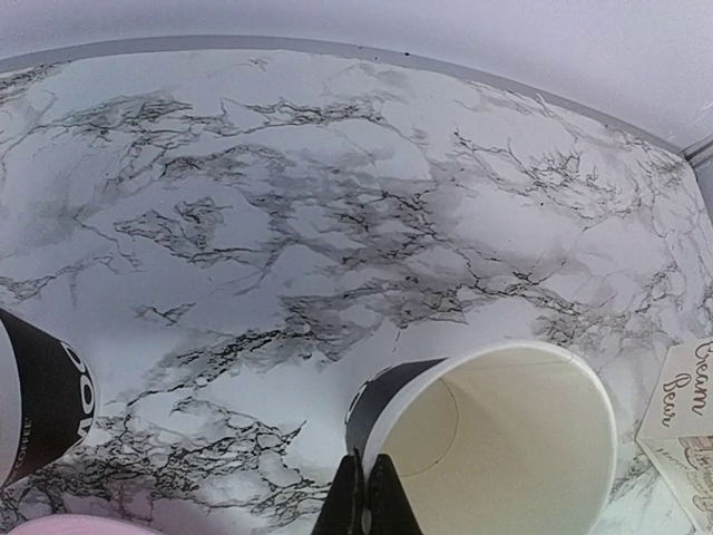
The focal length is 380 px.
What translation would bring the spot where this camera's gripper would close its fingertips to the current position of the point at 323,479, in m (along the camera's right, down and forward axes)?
(-0.023, 0.060, 0.094)

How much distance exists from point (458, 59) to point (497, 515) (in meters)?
0.381

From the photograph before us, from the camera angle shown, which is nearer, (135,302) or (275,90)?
(135,302)

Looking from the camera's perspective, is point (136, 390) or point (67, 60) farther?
point (67, 60)

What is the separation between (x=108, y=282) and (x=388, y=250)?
0.571ft

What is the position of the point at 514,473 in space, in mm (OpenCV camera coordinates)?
(60, 78, 127)

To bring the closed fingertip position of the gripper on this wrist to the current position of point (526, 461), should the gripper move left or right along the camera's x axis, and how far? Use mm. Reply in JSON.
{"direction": "right", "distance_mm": 62}

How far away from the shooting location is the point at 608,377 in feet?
0.843

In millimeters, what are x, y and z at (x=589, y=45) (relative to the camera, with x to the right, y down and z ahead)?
(235, -239, 292)

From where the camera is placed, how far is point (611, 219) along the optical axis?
31.1cm

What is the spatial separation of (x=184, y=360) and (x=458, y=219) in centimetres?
20.0

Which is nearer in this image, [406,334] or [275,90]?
[406,334]

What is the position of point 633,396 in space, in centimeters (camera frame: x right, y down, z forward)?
(23.6, 10.6, 26.0)

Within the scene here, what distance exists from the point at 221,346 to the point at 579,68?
43.6 centimetres

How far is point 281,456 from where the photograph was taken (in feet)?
0.609

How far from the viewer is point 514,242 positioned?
0.873ft

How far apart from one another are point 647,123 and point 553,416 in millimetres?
514

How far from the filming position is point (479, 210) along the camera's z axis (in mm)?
266

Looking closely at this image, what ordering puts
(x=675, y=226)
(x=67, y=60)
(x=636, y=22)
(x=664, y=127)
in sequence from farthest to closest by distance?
1. (x=664, y=127)
2. (x=675, y=226)
3. (x=636, y=22)
4. (x=67, y=60)

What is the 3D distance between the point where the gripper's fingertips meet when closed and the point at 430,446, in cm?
8.3

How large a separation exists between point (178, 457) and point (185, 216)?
0.140 metres

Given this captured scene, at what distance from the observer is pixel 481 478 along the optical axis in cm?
13.8

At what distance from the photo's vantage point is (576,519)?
95 millimetres

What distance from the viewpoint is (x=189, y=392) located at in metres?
0.183

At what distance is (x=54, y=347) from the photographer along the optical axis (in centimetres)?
12.9

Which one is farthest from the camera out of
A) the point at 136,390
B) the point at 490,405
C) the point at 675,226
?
the point at 675,226

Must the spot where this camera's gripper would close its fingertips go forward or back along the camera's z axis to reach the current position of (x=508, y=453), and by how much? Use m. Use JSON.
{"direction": "forward", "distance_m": 0.041}
